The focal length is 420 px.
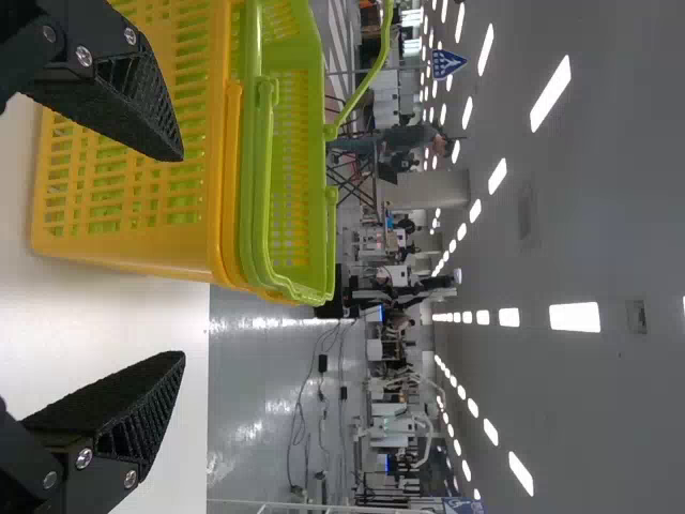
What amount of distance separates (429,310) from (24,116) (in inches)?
346.07

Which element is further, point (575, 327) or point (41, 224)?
point (575, 327)

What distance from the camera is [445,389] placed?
342.08 inches

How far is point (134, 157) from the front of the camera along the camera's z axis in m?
0.318

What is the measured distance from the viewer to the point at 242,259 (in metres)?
0.272

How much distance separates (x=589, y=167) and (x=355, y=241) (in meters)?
4.088

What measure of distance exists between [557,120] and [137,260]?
4985 mm

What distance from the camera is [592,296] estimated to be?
3841mm

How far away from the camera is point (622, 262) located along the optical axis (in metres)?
3.327

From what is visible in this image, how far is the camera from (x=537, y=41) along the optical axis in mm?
4871

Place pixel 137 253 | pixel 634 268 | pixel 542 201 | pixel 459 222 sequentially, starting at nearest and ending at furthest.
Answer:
pixel 137 253
pixel 634 268
pixel 542 201
pixel 459 222

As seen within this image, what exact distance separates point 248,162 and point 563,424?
5296 mm

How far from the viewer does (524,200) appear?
5.549m

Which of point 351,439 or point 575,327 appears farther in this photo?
point 351,439

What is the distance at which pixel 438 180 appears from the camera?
24.988 ft

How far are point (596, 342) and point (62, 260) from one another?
428.9 cm

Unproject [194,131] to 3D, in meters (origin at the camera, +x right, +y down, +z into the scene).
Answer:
(-0.110, -0.089, 0.303)

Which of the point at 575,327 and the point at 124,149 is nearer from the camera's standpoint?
the point at 124,149

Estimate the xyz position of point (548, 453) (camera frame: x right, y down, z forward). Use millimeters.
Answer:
(2425, 2405, 5040)

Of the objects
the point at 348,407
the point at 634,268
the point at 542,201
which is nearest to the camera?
the point at 634,268

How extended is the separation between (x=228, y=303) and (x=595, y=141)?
131.98 inches

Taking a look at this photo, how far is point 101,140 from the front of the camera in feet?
1.076

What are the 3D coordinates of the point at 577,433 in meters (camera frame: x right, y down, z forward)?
(2.339, 1.821, 4.249)
